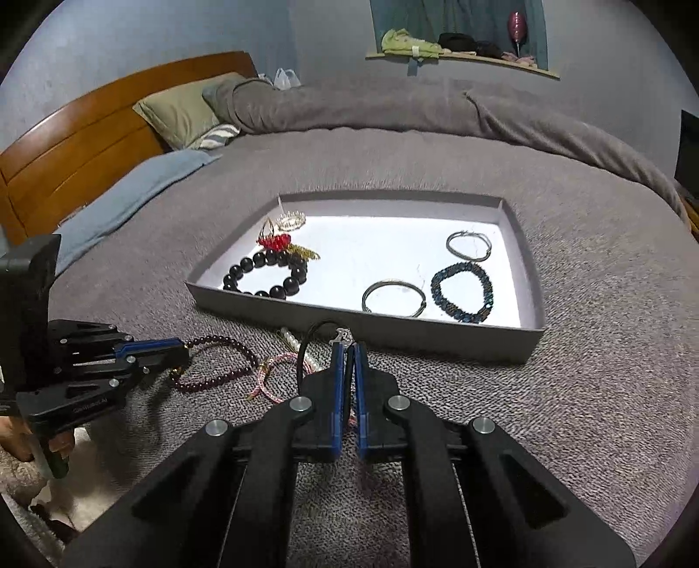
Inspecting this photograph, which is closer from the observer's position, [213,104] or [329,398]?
[329,398]

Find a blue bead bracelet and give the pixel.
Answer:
(463,291)

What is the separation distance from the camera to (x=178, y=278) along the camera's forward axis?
0.280m

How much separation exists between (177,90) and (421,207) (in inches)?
52.65

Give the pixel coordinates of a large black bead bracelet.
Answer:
(267, 275)

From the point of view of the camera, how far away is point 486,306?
0.189 meters

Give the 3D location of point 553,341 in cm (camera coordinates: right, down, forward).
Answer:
(15.2, 4.0, 15.1)

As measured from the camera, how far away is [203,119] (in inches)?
35.55

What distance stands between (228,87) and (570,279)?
4.463 feet

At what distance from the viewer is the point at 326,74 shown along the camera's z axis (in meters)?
1.830

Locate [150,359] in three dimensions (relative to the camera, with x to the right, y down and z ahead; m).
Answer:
(-0.142, 0.052, 0.152)

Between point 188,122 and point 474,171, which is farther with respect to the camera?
point 188,122

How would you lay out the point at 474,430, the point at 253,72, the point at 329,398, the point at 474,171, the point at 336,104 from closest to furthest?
the point at 474,430
the point at 329,398
the point at 474,171
the point at 336,104
the point at 253,72

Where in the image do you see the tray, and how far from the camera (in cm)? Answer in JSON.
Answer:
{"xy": [437, 337], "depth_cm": 15.6}

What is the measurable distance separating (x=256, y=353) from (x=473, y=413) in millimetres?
155

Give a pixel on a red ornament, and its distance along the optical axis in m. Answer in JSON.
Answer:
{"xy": [275, 240], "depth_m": 0.300}

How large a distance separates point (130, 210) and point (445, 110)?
0.922 m

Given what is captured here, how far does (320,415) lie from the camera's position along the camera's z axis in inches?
2.91

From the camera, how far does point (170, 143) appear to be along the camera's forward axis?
89.3 cm

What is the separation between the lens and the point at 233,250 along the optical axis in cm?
28.6

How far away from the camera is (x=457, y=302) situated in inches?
7.88
